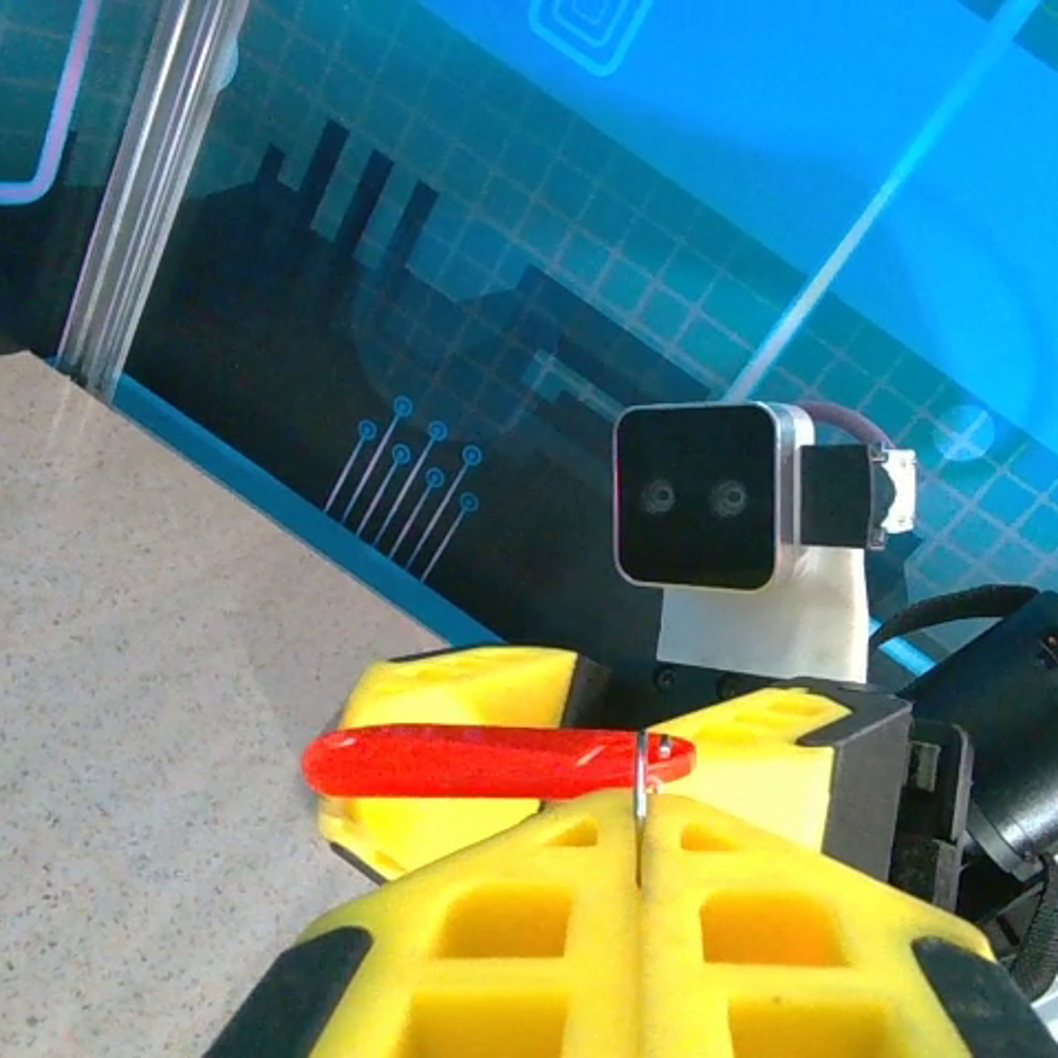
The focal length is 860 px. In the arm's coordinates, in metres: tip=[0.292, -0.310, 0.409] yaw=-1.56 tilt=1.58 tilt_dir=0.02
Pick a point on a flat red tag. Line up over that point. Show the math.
Flat red tag: at (483, 763)
Where the gripper would land: below the picture
Offset right in the picture ≈ -0.015 m
Offset up in the picture ≈ 0.015 m
Picture right, in the arm's axes = (cos(yaw), sin(yaw)) = (cos(-1.56), sin(-1.56)) = (0.011, -1.000)
Picture up, in the arm's axes = (-sin(yaw), cos(yaw)) = (1.000, 0.011)
Move = offset right * picture right + offset up * picture up = -0.015 * (0.011, -1.000) + 0.015 * (1.000, 0.011) = (0.015, 0.015) m
New position = tip + move = (0.292, -0.310) + (0.015, 0.015) = (0.307, -0.295) m
Length of the move = sqrt(0.015^2 + 0.015^2) = 0.021 m
Lined up already (within 0.02 m)? 0.021 >= 0.02, so no
